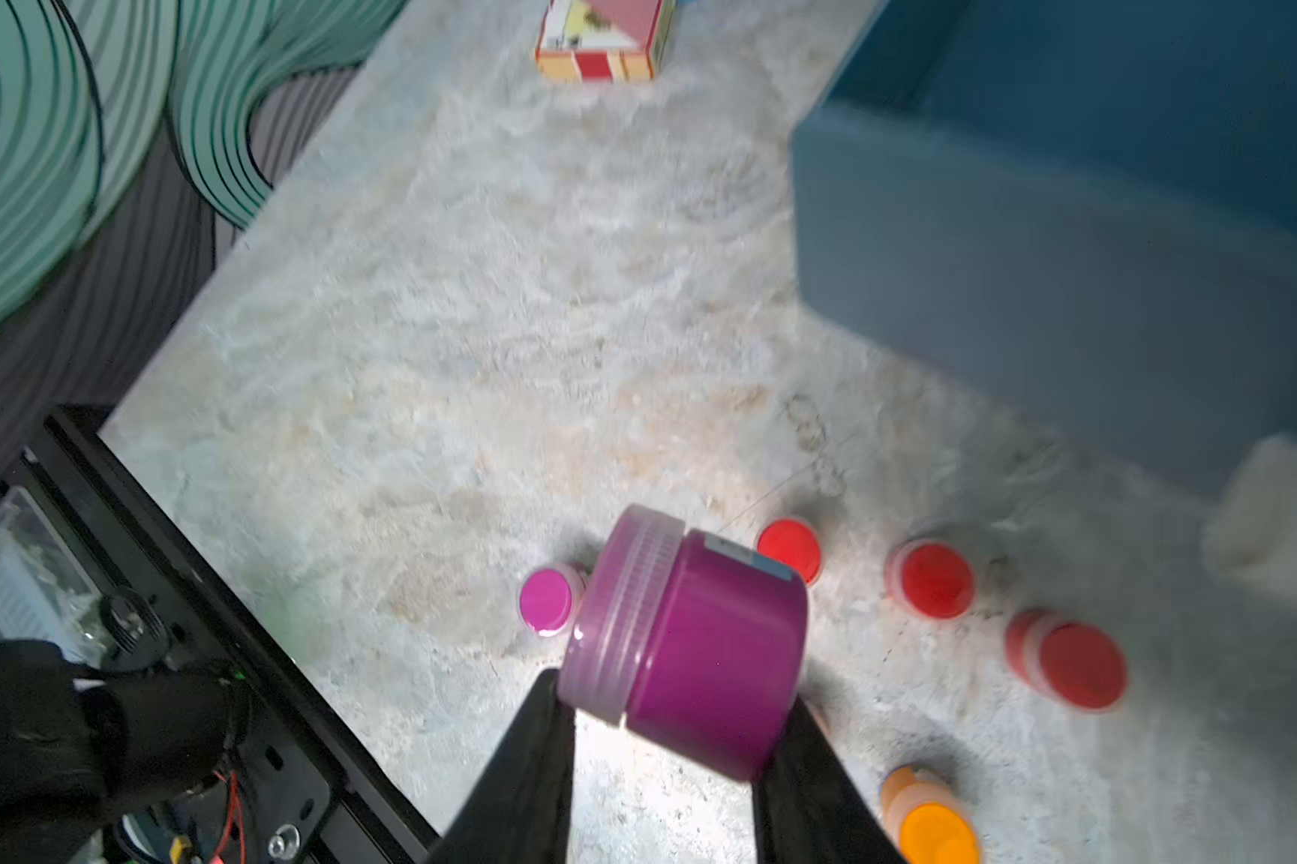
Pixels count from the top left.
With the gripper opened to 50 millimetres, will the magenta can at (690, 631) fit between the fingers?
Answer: Yes.
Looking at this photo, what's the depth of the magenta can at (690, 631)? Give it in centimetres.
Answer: 6.9 centimetres.
